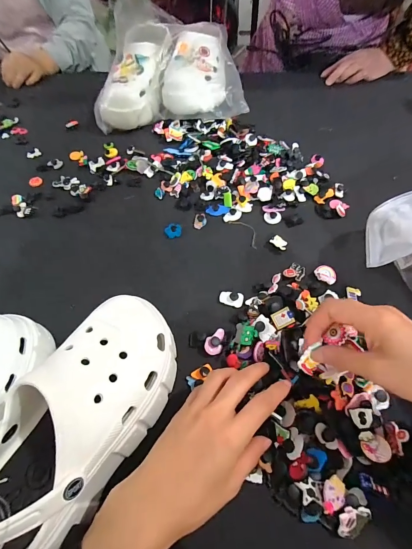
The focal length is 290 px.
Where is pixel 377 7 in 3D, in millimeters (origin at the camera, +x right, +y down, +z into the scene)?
(379, -589, 643)

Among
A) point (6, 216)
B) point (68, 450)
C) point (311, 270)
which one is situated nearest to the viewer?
point (68, 450)

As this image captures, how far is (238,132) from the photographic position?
572 mm

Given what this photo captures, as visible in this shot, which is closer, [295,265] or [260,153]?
[295,265]

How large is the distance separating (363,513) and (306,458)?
58mm

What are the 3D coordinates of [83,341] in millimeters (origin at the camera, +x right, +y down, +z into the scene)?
(-115, 63, 274)

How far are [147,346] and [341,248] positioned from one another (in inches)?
12.09

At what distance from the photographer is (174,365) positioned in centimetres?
31.8

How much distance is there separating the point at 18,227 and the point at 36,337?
0.805 feet

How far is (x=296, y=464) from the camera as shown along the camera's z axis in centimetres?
27.1

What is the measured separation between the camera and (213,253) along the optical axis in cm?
43.1

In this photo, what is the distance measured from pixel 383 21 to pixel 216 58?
0.424m

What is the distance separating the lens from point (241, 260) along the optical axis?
419 mm

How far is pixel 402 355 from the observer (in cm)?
22.9

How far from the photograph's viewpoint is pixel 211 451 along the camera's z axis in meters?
0.221

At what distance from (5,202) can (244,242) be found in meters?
0.409

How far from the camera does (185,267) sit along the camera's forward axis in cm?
42.1

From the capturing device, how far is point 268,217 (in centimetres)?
45.8

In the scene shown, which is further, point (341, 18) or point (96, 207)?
point (341, 18)

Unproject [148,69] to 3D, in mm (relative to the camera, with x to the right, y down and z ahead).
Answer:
(-115, -409, 581)

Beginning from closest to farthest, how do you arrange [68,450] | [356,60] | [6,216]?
[68,450] → [6,216] → [356,60]

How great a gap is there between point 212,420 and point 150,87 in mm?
616

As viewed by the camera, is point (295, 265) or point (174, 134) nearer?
point (295, 265)
